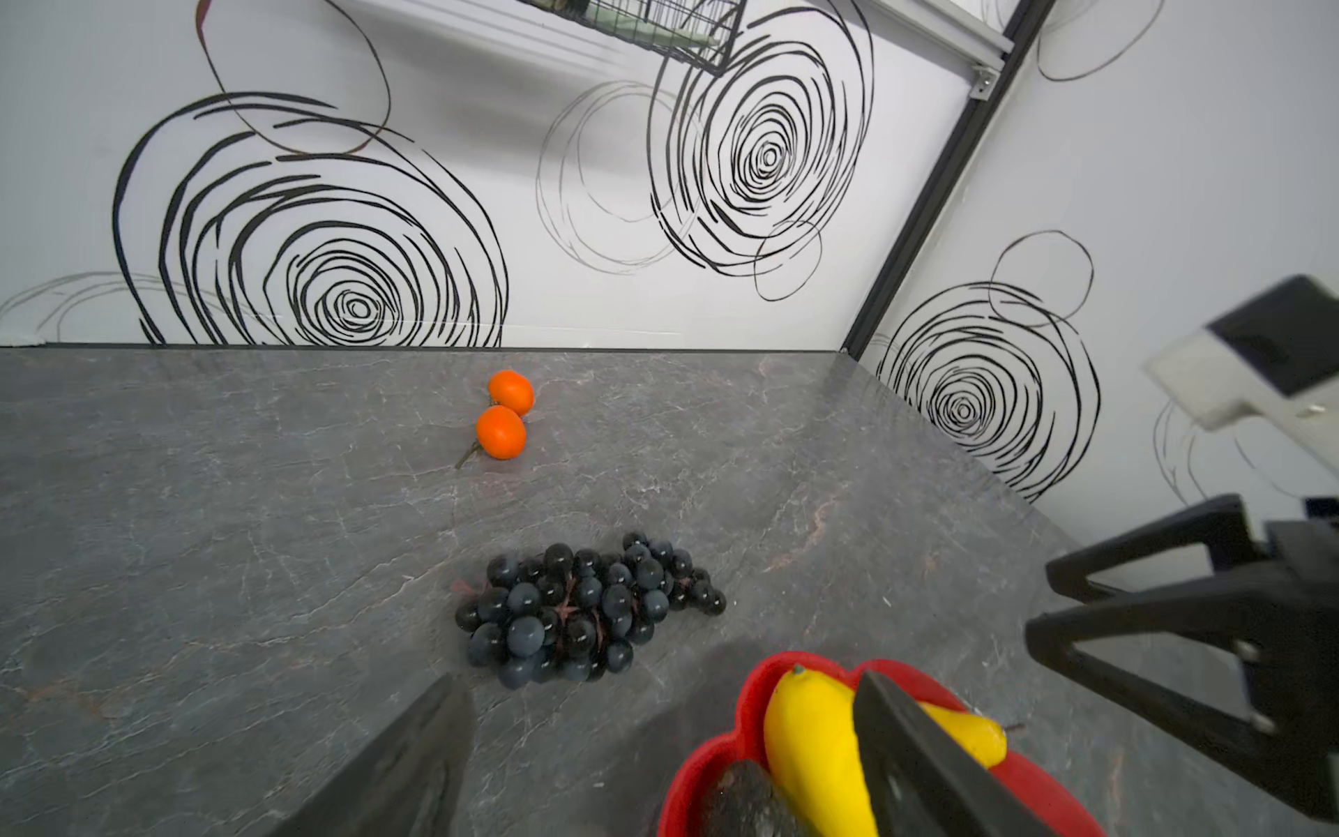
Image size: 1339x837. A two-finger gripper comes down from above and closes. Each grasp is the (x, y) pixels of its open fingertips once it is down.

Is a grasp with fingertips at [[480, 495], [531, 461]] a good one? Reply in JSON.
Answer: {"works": false, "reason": "misses"}

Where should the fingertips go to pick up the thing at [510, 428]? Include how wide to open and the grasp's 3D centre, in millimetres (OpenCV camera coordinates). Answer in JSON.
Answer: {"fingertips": [[459, 432], [543, 460]], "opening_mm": 75, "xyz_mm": [-142, 19, 405]}

